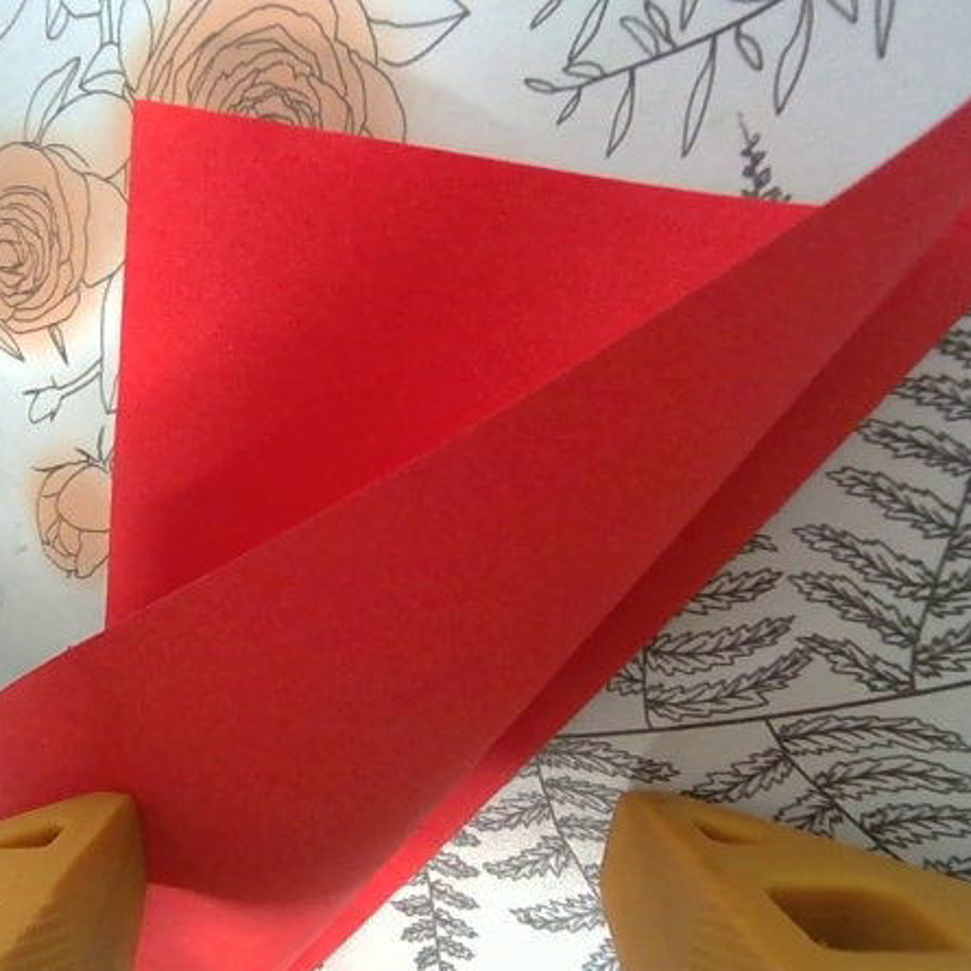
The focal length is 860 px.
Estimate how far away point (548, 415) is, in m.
0.073
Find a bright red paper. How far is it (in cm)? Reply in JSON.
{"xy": [439, 594], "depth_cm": 7.9}
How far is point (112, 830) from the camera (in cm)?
8.5
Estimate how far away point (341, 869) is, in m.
0.092
